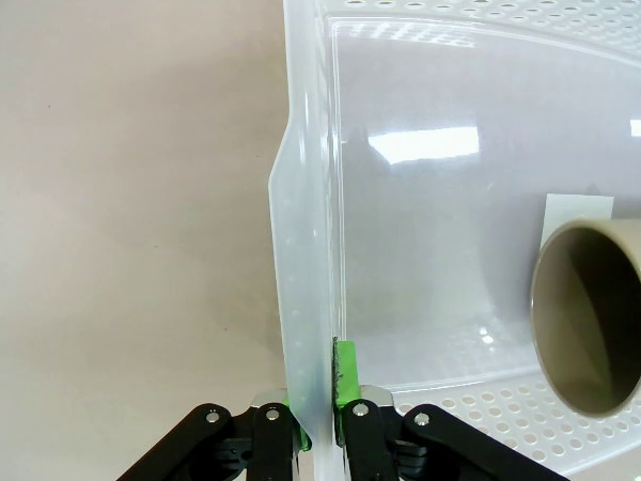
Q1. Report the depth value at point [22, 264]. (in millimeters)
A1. 168

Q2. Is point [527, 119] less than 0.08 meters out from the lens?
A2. No.

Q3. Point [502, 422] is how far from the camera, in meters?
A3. 0.170

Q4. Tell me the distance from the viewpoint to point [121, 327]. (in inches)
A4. 7.1

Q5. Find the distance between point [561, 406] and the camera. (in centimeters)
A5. 17.0

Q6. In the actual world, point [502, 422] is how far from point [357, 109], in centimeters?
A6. 16.8

